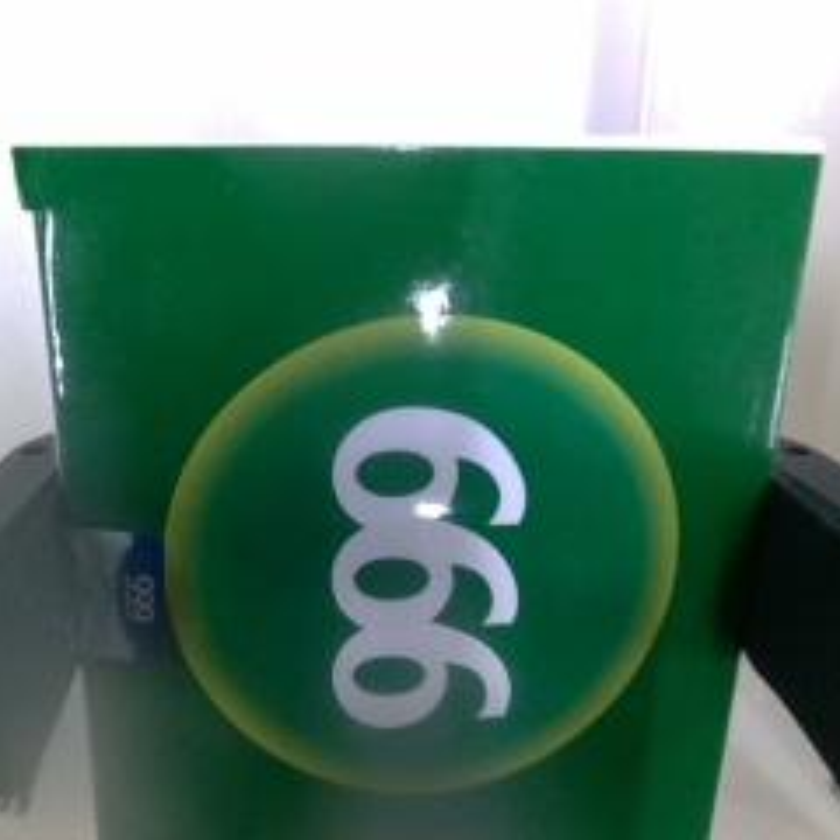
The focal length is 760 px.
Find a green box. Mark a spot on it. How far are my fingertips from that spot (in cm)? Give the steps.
Where the fingertips would meet: at (395, 463), depth ~ 11.2 cm
Green box: at (421, 358), depth ~ 7.3 cm
Forward = object depth - fingertip depth = 7.3 - 11.2 = -3.9 cm
Right of the fingertips ~ 0.0 cm
Down from the fingertips ~ -1.2 cm
Total distance = sqrt(forward**2 + right**2 + down**2) = sqrt((-3.9)**2 + 0.0**2 + (-1.2)**2) = 4.1 cm
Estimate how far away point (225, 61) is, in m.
0.195
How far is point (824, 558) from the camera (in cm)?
7.2
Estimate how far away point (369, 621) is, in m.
0.080
